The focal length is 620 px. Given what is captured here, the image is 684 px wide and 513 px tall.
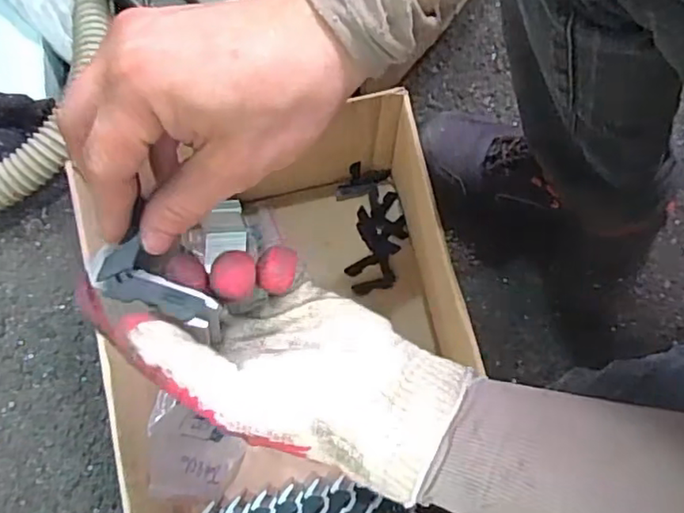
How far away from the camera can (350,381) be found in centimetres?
29.0

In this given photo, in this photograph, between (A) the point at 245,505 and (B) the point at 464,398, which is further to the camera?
(A) the point at 245,505

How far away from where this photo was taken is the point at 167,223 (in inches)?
10.83

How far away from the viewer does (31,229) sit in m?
0.715

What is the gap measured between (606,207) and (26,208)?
2.056 feet

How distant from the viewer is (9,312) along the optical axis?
691 millimetres

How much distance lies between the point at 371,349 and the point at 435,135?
42.2 cm

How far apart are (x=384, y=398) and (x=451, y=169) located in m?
0.420

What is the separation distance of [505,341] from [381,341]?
41.6 centimetres

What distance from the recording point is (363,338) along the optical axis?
306 millimetres

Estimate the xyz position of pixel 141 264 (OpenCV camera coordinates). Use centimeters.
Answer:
(-9.4, 0.4, 29.0)

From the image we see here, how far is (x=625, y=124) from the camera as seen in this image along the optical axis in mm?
472

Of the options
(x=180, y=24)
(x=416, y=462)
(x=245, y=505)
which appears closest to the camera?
(x=180, y=24)

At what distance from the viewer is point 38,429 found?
0.664 meters

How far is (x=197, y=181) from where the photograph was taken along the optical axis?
0.260 metres

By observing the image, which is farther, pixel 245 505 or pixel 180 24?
pixel 245 505

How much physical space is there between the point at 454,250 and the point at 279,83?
0.501 m

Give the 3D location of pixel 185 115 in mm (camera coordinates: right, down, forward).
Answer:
(-60, -54, 237)

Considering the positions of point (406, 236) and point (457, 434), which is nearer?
point (457, 434)

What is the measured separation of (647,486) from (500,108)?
1.895ft

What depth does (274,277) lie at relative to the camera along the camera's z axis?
0.294 metres

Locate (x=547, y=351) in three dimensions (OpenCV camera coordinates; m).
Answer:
(0.225, 0.104, 0.680)

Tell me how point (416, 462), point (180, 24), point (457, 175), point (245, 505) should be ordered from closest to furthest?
point (180, 24)
point (416, 462)
point (245, 505)
point (457, 175)
